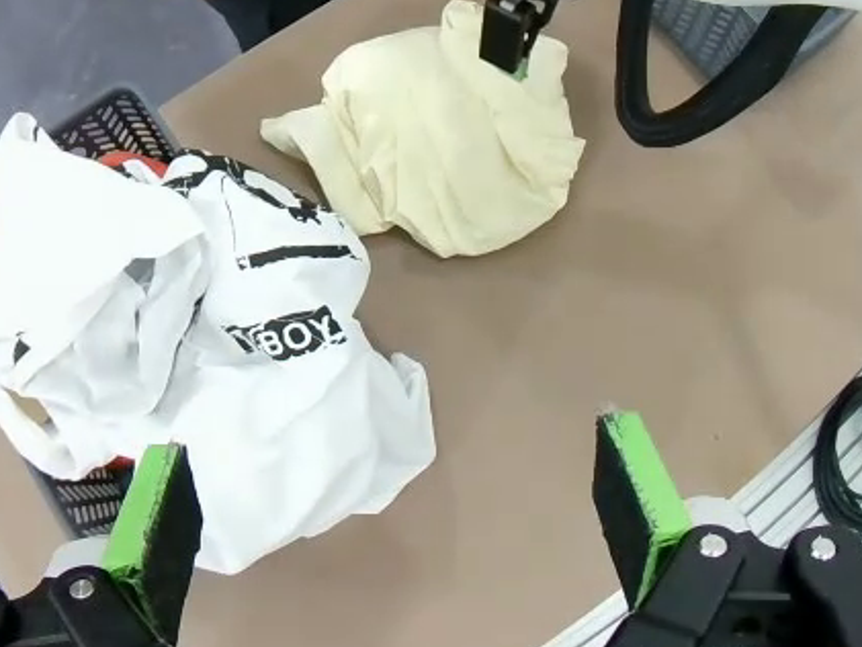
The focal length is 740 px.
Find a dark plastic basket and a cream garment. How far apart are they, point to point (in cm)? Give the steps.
Dark plastic basket: at (115, 121), depth ~ 57.9 cm
Cream garment: at (435, 146), depth ~ 59.9 cm
Offset in the image plane ~ 26.1 cm
Depth offset = 59.9 - 57.9 = 2.0 cm
Straight-line distance = sqrt(offset in the image plane**2 + depth offset**2) = sqrt(26.1**2 + 2.0**2) = 26.2 cm
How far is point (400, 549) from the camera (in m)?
0.553
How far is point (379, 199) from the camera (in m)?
0.605
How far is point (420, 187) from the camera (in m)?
0.599
